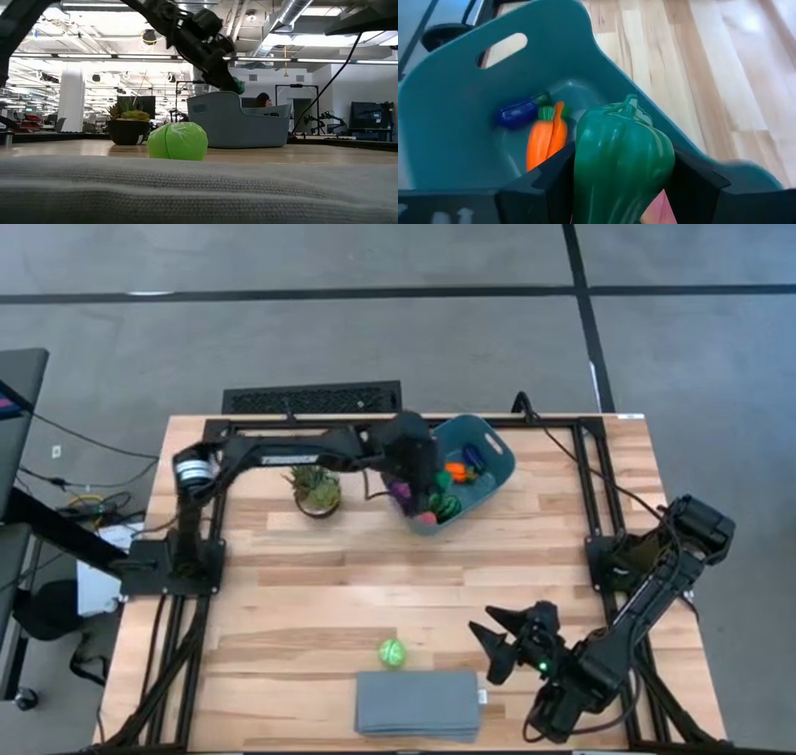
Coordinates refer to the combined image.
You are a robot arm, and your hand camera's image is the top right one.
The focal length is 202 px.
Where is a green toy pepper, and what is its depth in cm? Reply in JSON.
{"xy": [622, 162], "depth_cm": 7.1}
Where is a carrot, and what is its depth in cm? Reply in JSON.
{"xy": [546, 138], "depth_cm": 22.9}
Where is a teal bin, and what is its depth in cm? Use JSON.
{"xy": [454, 124], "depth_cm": 20.3}
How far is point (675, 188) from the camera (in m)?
0.083
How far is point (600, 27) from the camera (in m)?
0.349
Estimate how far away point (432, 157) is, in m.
0.160
